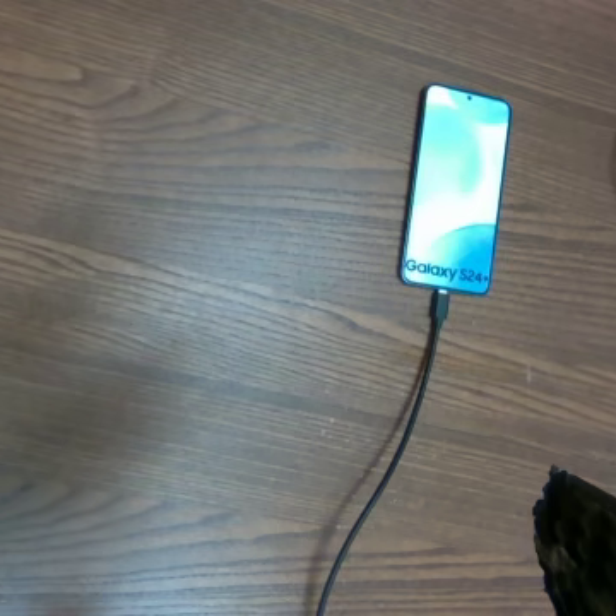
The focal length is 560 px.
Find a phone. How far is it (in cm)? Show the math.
Location: (457, 190)
Opposite edges: (442, 291), (468, 93)
Size in the image = sqrt((468 - 442)^2 + (291 - 93)^2) = 200 px
Real size: about 15.7 cm
Depth = focal length * real size / size in the image = 560 * 15.7 / 200 = 44.0 cm
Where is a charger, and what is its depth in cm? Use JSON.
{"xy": [420, 402], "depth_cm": 42.7}
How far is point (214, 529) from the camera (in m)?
0.400
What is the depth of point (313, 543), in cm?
41.3
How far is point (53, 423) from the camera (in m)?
0.380
